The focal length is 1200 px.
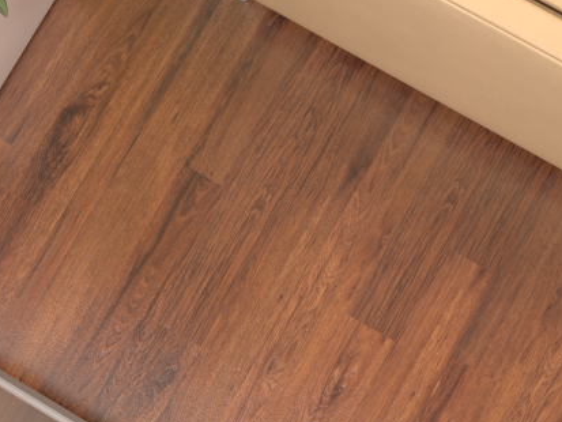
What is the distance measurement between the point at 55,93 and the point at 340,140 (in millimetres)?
680

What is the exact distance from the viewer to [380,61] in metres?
2.52

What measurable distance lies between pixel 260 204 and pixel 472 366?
605 mm

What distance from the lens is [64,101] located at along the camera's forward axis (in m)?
2.85

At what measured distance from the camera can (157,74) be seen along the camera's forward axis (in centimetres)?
283

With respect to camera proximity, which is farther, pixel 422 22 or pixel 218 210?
pixel 218 210

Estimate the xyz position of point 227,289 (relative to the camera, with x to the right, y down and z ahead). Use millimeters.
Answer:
(-120, 178, 2734)

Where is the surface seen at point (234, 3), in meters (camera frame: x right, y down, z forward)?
(-0.11, -0.48, 2.84)

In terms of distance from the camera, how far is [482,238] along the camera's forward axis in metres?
2.69

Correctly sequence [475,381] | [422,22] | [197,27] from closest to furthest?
[422,22]
[475,381]
[197,27]

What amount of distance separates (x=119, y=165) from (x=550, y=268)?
101 cm

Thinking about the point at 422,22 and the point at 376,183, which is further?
the point at 376,183

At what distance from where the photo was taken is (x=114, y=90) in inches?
112

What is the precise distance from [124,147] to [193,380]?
0.56 metres

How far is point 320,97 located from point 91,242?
2.04ft

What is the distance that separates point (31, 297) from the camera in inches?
110

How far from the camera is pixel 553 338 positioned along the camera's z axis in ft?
8.64

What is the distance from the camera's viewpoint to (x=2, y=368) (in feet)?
9.06

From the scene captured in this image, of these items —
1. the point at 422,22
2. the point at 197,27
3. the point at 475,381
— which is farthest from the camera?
the point at 197,27

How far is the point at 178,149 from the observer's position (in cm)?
280

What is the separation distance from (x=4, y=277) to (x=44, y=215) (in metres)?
0.17

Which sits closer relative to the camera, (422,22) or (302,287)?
(422,22)

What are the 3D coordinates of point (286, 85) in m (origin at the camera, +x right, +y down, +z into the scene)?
(0.01, -0.29, 2.80)
